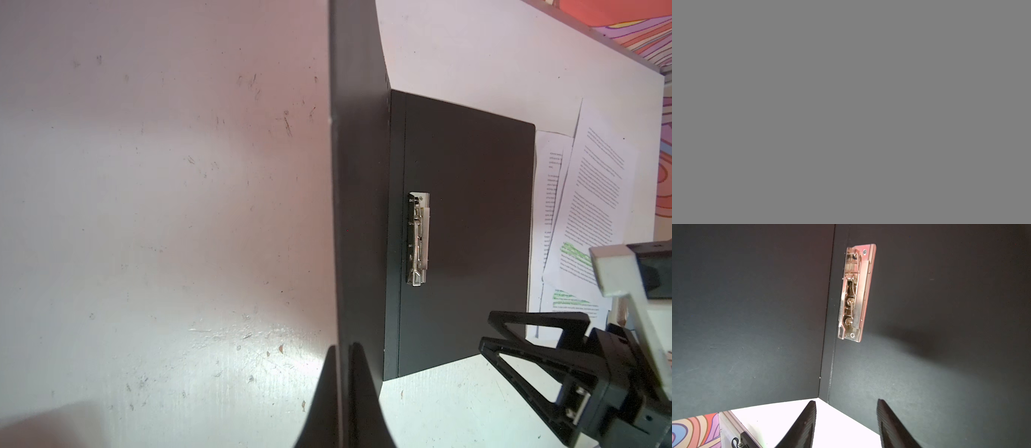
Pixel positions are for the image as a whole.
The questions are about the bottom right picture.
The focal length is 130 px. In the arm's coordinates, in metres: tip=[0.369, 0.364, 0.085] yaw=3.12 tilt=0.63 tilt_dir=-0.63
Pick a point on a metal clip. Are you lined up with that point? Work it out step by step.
Metal clip: pixel (855, 291)
Spot straight below the gripper: (871, 374)
Gap right in the picture ≈ -0.020 m
Gap up in the picture ≈ 0.091 m
Picture right, in the arm's axes = (cos(yaw), sin(yaw)) = (cos(3.12), sin(3.12)) = (-1.000, 0.022)
Picture up, in the arm's axes = (-sin(yaw), cos(yaw)) = (-0.022, -1.000)
Move = gap right × picture right + gap up × picture up = -0.020 × (-1.000, 0.022) + 0.091 × (-0.022, -1.000) = (0.018, -0.091) m
Target = tip + move = (0.369, 0.364) + (0.018, -0.091) = (0.387, 0.273) m
Distance to move = √(0.018² + (-0.091)²) = 0.093 m
Lined up (within 0.02 m)? 0.093 ≥ 0.02, so no
